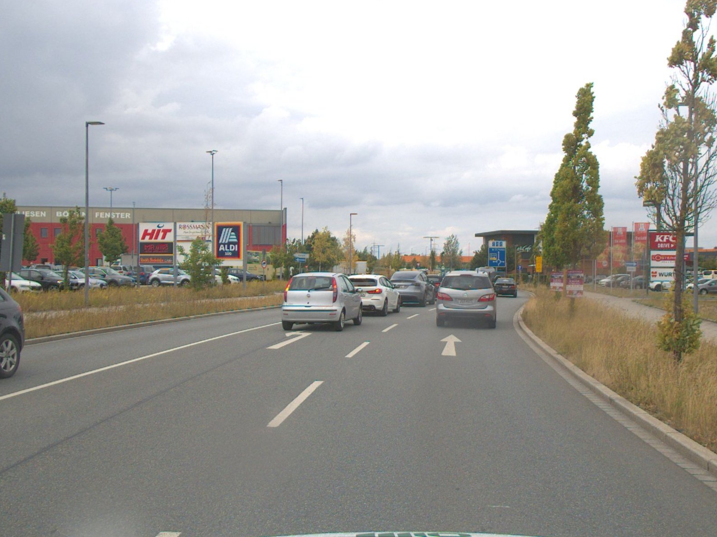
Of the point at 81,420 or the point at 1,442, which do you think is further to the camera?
the point at 81,420

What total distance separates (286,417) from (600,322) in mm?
13761

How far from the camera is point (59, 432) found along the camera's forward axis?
6813 millimetres

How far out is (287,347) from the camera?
14.7 metres

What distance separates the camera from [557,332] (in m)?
16.9

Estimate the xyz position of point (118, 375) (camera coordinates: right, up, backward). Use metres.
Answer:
(-3.50, -1.49, -10.67)

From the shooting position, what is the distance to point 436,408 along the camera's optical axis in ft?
27.1

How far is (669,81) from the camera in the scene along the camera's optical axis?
1044 cm

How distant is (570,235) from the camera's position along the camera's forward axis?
22.7m

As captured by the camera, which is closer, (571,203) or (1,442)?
(1,442)

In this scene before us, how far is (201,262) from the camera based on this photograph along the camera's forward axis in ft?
133

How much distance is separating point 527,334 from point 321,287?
5.55 m

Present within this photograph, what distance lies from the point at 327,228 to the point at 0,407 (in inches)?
2314

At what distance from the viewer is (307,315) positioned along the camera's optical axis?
61.0ft

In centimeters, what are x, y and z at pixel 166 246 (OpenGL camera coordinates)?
(-1298, 142, -4933)

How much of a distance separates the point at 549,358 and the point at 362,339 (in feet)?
15.0

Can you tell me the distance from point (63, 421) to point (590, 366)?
767cm

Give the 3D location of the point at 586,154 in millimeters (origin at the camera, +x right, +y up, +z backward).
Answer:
(7147, 3404, -22594)

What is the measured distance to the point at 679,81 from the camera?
414 inches

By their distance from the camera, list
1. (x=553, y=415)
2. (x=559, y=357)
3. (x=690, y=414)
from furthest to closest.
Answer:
(x=559, y=357) > (x=553, y=415) > (x=690, y=414)

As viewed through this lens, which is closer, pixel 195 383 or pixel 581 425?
pixel 581 425

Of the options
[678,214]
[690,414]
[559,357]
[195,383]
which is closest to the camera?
[690,414]

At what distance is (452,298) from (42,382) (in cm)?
1230
